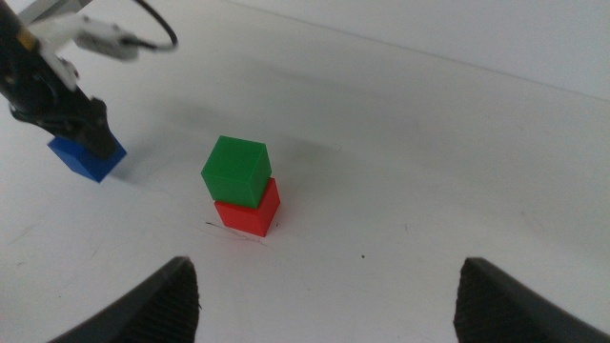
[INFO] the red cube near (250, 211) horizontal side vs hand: Left
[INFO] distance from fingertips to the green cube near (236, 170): 11.9 inches
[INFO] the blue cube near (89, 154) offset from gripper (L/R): Left: 9.7 inches
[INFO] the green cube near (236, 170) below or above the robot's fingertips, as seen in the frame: Above
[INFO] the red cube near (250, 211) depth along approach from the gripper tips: 11.9 inches
